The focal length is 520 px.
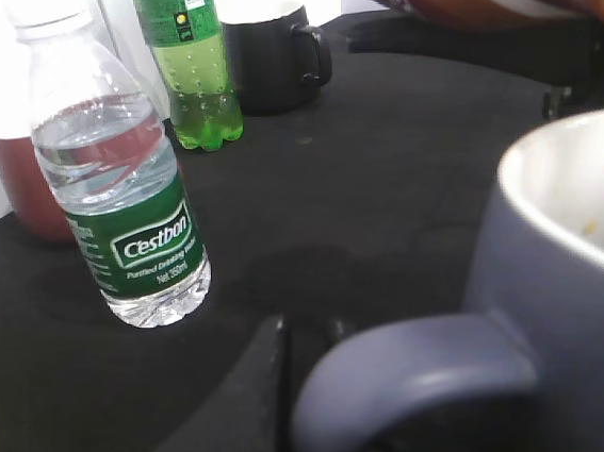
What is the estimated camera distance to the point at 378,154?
1.251 feet

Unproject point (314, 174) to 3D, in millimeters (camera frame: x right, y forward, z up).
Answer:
(9, 368, 36)

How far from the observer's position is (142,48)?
0.448 m

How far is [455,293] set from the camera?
0.835 ft

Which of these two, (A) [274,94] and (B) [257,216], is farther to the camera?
(A) [274,94]

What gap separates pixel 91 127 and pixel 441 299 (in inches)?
6.80

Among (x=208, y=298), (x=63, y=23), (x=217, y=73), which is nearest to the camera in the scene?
(x=63, y=23)

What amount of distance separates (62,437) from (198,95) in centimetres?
25.7

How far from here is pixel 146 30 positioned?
1.197 ft

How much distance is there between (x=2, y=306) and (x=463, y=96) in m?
0.373

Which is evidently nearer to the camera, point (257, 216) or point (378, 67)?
point (257, 216)

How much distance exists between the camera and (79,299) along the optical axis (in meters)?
0.283

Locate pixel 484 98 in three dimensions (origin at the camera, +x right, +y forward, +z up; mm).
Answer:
(150, 435, 106)

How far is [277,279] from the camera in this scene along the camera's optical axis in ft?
0.913

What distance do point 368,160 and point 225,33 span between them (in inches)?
6.94

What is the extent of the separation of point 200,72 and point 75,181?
0.197 m

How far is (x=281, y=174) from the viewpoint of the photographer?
37.4 centimetres

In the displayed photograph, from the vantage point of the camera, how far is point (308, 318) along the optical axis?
252 millimetres

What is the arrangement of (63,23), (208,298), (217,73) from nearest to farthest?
1. (63,23)
2. (208,298)
3. (217,73)

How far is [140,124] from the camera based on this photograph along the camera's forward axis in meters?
0.210

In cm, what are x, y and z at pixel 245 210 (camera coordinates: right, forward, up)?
(-3.7, 34.1, 1.0)

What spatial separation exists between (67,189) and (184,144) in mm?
220
